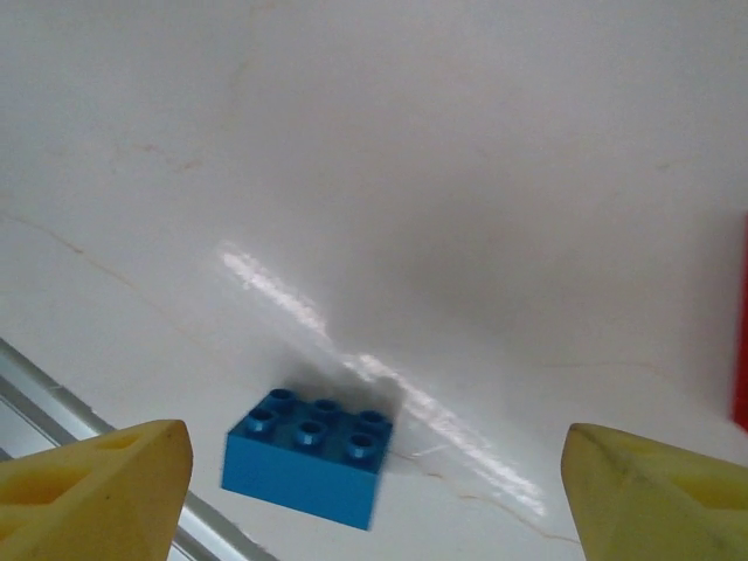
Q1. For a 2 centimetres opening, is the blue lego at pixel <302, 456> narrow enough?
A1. no

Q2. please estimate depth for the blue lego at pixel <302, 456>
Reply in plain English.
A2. Along the camera's viewing axis, the blue lego at pixel <302, 456> is 13.4 centimetres out.

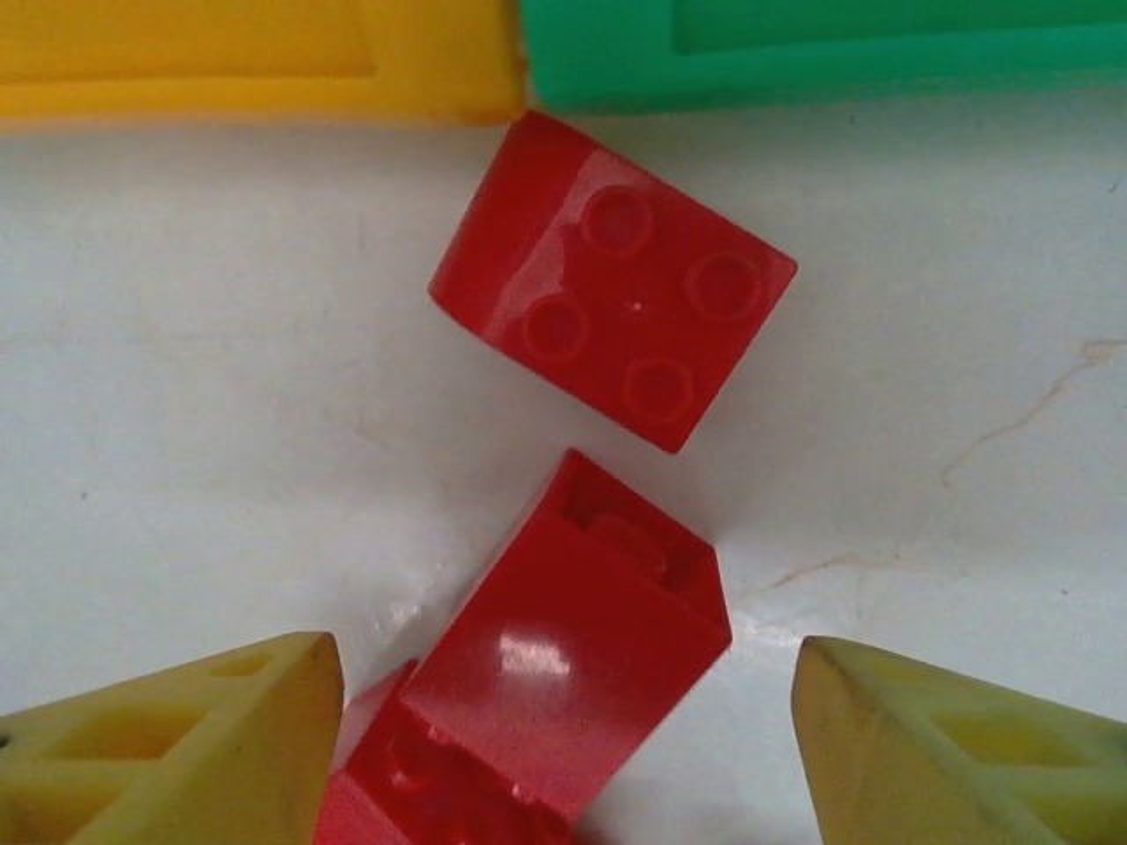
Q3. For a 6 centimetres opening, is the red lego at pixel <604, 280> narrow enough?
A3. yes

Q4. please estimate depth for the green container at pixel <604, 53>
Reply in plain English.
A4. Along the camera's viewing axis, the green container at pixel <604, 53> is 7.3 centimetres out.

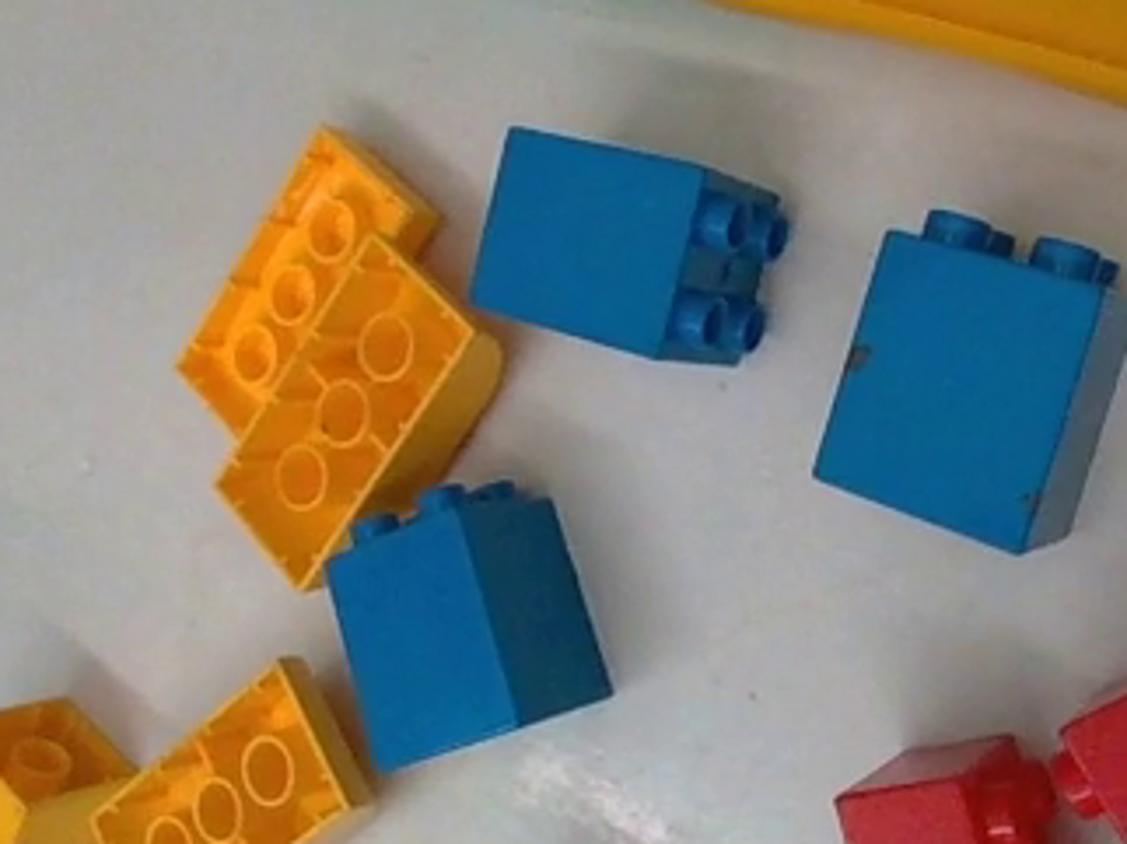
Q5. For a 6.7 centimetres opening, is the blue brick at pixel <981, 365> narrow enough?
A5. yes

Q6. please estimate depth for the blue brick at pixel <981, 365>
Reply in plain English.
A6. Along the camera's viewing axis, the blue brick at pixel <981, 365> is 19.0 centimetres out.

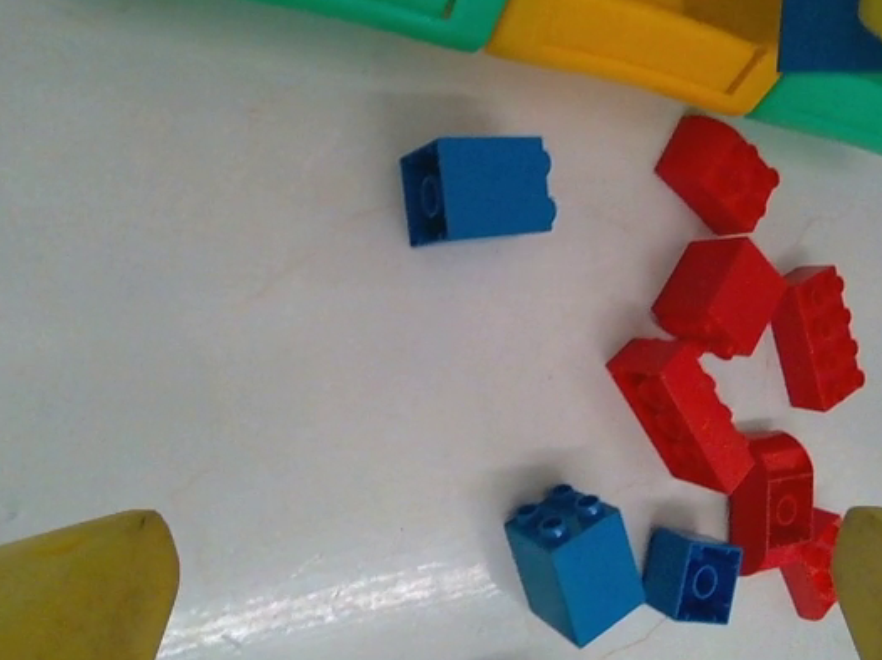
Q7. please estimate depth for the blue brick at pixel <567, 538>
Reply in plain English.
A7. Along the camera's viewing axis, the blue brick at pixel <567, 538> is 22.3 centimetres out.

